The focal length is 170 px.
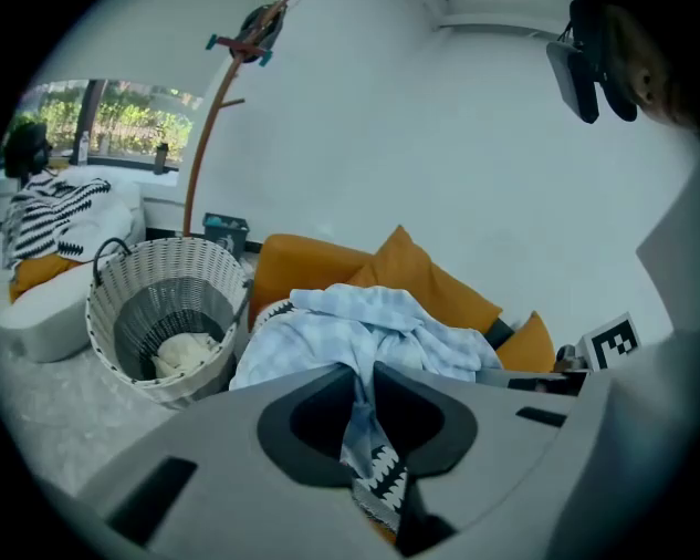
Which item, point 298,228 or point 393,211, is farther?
point 298,228

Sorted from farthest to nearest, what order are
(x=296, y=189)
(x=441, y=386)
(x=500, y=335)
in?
(x=296, y=189) > (x=500, y=335) > (x=441, y=386)

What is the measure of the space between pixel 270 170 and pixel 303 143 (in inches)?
10.17

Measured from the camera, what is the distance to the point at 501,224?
535mm

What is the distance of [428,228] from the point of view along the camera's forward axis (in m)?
0.745

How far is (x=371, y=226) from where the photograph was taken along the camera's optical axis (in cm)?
95.7

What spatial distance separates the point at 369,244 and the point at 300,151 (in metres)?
0.709

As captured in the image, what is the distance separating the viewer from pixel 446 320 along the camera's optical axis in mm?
467

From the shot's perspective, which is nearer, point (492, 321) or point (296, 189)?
point (492, 321)

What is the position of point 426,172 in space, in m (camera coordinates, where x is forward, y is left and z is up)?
(0.746, -0.400, 0.573)

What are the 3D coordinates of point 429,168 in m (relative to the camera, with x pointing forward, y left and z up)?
(0.734, -0.416, 0.589)

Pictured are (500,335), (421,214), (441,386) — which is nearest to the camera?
(441,386)

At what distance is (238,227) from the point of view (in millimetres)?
858

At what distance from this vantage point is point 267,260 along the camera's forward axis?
42.0cm

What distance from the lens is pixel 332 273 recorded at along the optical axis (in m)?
0.553

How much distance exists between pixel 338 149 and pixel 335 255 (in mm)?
797

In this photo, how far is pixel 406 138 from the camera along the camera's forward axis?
814 millimetres

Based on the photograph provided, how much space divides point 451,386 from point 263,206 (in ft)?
3.992

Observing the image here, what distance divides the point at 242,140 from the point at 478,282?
4.619 feet

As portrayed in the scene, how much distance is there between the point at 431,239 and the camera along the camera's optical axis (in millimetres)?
733

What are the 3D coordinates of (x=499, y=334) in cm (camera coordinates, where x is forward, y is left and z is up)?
(46.3, -53.6, -19.9)

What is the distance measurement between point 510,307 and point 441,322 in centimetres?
35.8
